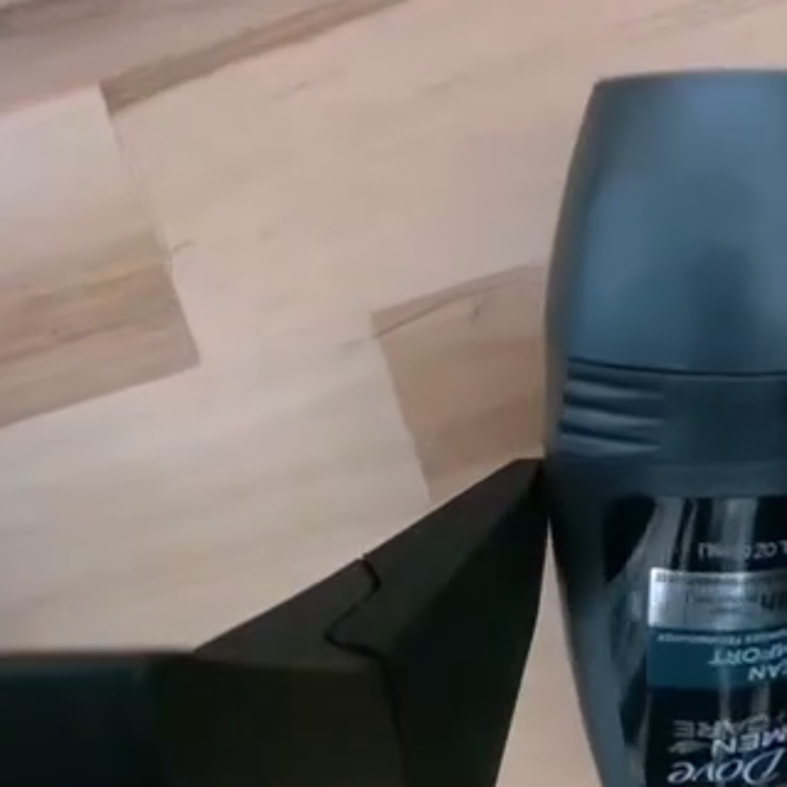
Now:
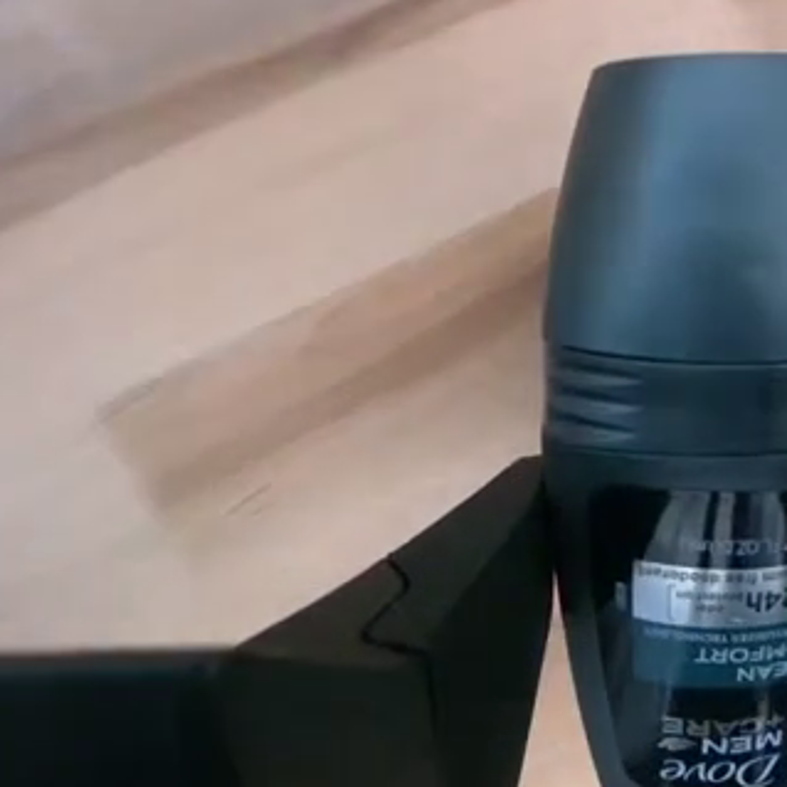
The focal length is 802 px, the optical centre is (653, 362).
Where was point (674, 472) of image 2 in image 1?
moved
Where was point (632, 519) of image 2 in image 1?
moved
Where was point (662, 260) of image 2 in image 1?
moved
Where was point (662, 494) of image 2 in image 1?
moved
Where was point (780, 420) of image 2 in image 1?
moved
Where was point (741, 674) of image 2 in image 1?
moved
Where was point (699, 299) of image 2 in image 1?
moved
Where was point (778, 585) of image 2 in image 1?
moved
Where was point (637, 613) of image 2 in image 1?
moved
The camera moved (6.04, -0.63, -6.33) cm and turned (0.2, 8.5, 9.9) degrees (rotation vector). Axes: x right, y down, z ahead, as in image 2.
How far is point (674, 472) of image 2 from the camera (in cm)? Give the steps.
Match in image 1: it moved, so can't triangulate
Depth ≈ 8.4 cm
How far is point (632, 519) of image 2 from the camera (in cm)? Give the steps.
Match in image 1: it moved, so can't triangulate
Depth ≈ 8.6 cm
